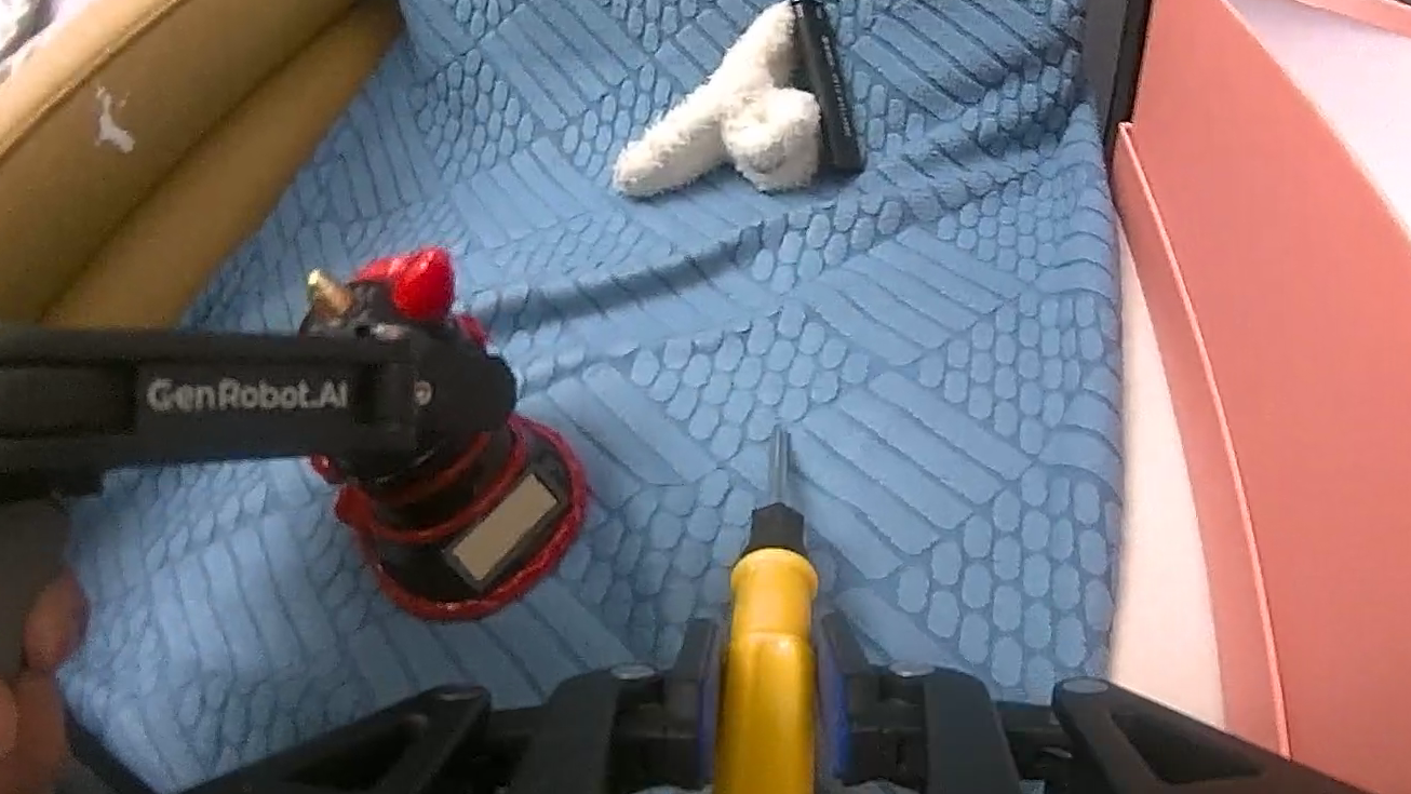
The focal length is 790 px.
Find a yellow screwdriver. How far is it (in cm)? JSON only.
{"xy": [763, 768], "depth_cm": 10.5}
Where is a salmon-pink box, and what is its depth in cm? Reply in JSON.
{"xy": [1364, 202], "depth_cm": 12.4}
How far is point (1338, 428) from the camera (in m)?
0.137
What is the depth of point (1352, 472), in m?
0.130
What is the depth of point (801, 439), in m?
0.246
